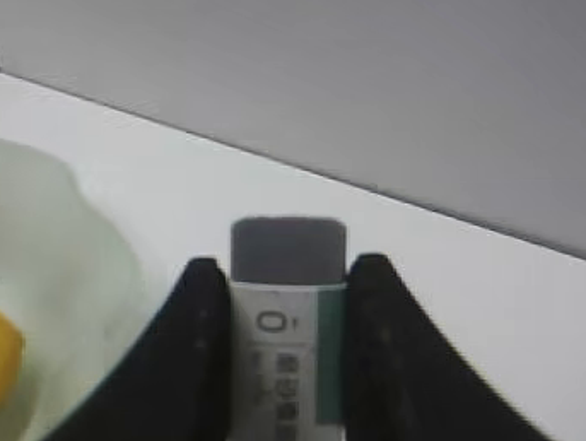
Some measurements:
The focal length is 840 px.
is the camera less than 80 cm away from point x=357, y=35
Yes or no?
Yes.
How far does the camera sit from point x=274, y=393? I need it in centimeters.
11.3 cm.
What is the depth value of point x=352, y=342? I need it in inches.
4.2 in.
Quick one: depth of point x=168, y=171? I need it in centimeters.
41.6 cm.
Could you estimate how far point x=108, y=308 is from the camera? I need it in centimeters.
32.8 cm.
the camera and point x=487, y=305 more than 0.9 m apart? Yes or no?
No.
